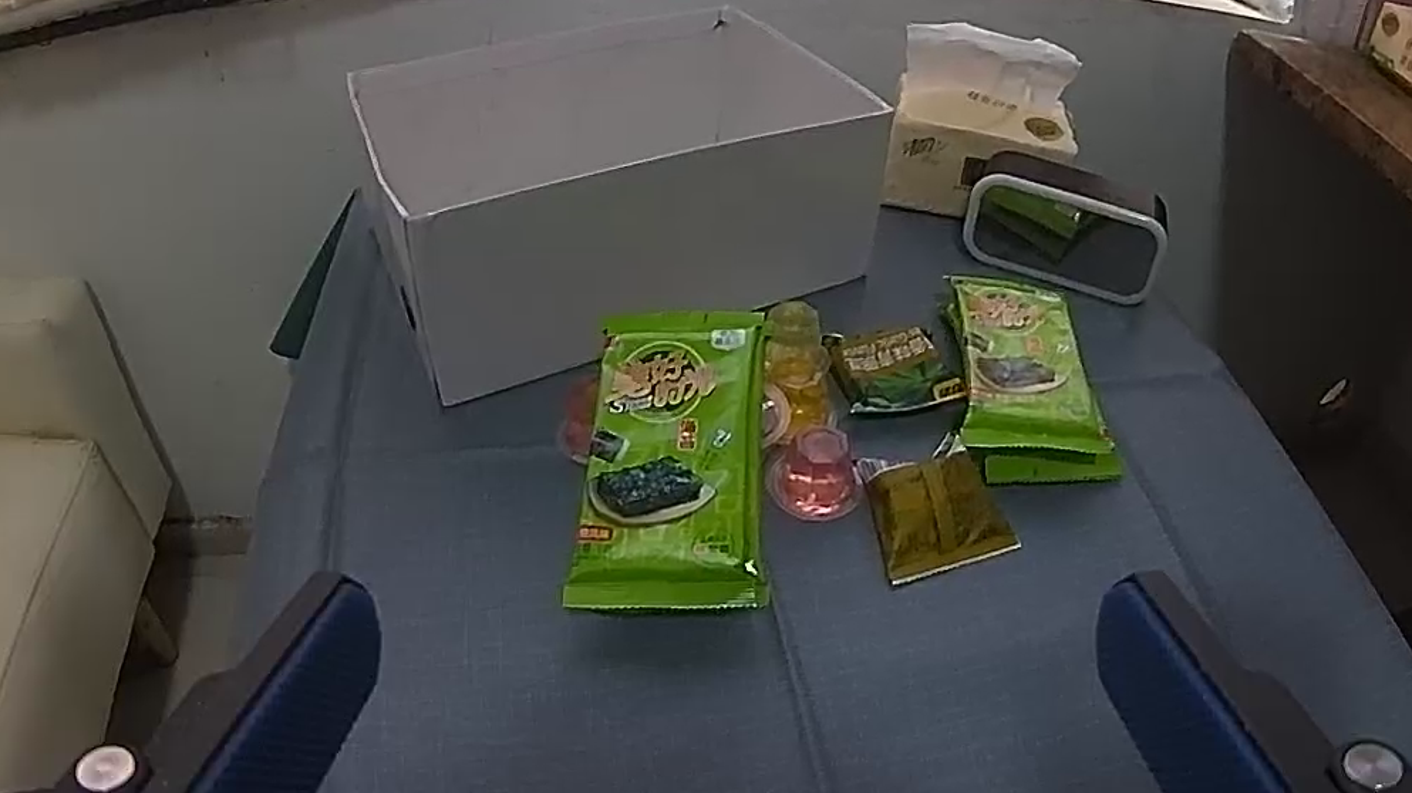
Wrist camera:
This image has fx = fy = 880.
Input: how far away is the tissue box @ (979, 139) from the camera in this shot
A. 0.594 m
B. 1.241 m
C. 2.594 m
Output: A.
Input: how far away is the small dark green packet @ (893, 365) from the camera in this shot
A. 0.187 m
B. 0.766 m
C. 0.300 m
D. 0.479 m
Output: D.
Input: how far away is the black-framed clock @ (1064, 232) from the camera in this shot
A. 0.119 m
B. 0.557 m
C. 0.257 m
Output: B.
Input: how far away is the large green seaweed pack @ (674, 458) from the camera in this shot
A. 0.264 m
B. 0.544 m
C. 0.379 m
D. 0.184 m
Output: C.
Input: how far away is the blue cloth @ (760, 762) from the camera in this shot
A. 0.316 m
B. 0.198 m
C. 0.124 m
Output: A.
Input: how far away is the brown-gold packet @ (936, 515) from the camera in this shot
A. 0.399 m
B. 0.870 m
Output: A.
